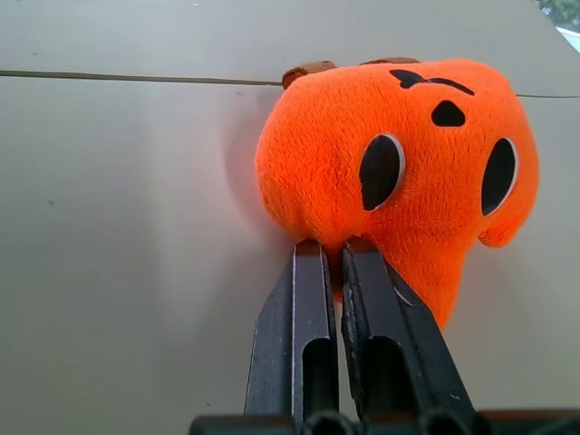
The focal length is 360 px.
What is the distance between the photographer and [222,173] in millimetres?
124

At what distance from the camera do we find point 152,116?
0.418 feet

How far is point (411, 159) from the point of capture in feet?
0.32

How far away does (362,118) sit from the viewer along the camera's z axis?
0.312 ft

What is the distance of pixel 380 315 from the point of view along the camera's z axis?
6.6cm

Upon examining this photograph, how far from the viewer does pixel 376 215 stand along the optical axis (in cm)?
9.8

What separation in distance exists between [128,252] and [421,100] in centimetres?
9.3

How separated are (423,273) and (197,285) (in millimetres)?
66

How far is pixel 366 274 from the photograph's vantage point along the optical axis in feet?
0.26

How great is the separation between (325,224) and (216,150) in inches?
2.15

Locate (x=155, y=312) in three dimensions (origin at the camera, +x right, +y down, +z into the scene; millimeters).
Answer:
(-35, 25, 96)

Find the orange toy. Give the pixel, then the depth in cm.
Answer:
(408,171), 9.6 cm

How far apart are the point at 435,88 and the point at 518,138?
0.093ft

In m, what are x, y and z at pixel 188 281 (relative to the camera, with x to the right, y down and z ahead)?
(-0.028, 0.018, 0.102)

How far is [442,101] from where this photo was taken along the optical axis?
0.10 metres
